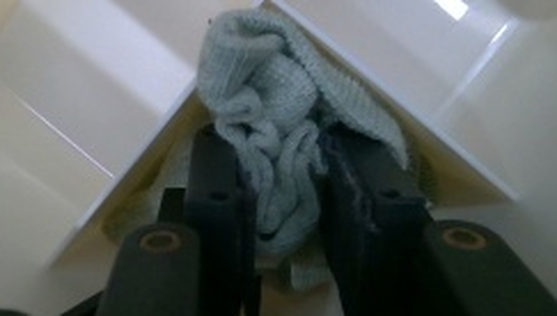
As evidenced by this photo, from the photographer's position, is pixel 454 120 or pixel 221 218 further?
pixel 454 120

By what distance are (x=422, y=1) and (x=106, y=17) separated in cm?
8.5

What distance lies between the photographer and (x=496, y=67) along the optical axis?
0.439ft

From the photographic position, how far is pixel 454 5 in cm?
13.3

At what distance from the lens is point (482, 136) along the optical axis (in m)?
0.124

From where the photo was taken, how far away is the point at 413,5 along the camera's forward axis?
0.435 feet

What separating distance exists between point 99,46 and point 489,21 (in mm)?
105

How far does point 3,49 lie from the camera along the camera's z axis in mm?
132

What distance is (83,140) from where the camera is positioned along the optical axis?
136 mm

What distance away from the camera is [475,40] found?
0.134 m

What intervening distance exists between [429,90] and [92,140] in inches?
3.66

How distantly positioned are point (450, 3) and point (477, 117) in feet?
0.102

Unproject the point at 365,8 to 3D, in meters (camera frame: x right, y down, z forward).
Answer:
(0.023, -0.040, 0.132)

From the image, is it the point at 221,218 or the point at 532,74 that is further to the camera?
the point at 532,74

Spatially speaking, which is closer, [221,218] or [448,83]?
[221,218]

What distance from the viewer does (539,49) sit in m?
0.127

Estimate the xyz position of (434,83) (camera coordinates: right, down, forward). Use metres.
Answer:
(0.041, -0.020, 0.135)
